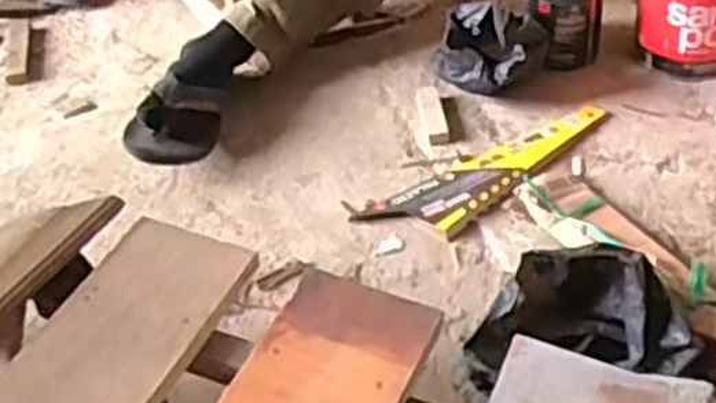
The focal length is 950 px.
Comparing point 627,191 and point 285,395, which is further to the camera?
point 627,191

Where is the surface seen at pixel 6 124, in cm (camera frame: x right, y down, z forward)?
(-54.2, -12.1, 148.3)

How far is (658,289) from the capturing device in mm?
906

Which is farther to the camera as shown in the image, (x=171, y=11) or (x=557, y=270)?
(x=171, y=11)

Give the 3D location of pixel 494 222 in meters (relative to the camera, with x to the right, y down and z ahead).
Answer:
(0.158, 0.023, 1.104)

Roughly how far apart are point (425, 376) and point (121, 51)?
85.2 centimetres

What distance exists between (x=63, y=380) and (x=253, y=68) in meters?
0.788

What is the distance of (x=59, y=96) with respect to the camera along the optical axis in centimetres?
149.2

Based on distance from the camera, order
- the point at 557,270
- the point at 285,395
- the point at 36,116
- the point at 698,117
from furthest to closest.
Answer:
the point at 36,116
the point at 698,117
the point at 557,270
the point at 285,395

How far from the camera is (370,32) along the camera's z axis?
4.788ft

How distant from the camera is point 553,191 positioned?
1119 millimetres

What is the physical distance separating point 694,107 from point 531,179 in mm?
272

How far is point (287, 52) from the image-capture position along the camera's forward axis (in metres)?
1.366

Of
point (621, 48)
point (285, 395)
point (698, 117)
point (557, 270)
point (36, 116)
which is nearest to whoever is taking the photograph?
point (285, 395)

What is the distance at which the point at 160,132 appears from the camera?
1225 mm

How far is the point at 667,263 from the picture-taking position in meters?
0.980

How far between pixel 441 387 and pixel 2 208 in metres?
0.623

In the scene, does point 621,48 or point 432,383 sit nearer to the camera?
point 432,383

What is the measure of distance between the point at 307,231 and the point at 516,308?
30.3 centimetres

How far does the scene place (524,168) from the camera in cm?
116.3

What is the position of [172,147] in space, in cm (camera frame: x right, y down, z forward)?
(-23.8, -7.1, 123.3)

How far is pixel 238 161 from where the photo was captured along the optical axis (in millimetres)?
1253

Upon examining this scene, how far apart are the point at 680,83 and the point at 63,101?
0.919 metres
